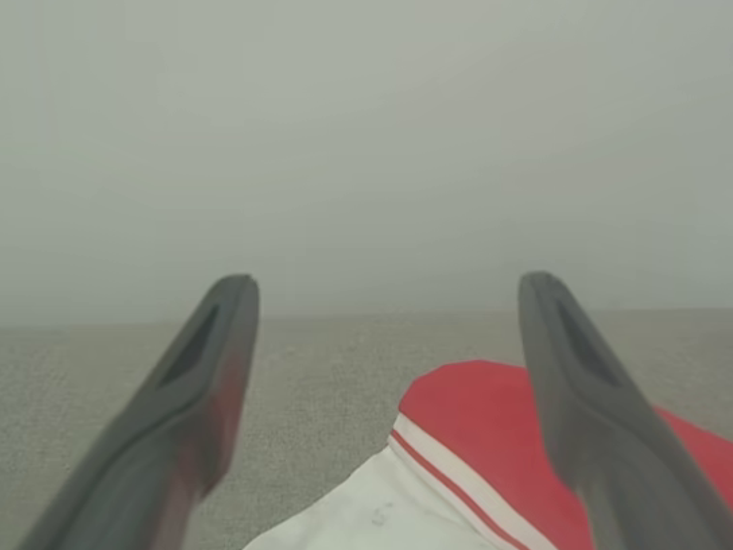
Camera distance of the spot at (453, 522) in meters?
About 0.303 metres.
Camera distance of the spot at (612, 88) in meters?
About 0.634 metres.
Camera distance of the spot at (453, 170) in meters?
About 0.648 metres.
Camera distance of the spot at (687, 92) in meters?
About 0.647 metres.
